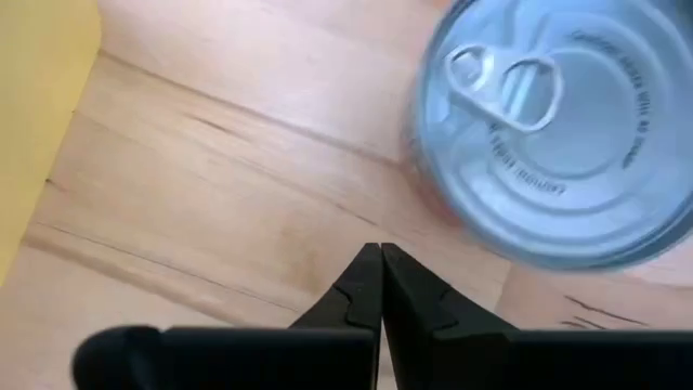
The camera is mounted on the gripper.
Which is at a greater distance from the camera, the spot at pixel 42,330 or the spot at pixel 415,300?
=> In terms of distance to the camera, between the spot at pixel 42,330 and the spot at pixel 415,300 the larger belongs to the spot at pixel 42,330.
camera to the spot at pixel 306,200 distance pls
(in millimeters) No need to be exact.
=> The camera sees the spot at pixel 306,200 at a depth of 125 mm.
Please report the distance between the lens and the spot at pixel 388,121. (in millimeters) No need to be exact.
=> In camera coordinates, the spot at pixel 388,121 has a depth of 126 mm.
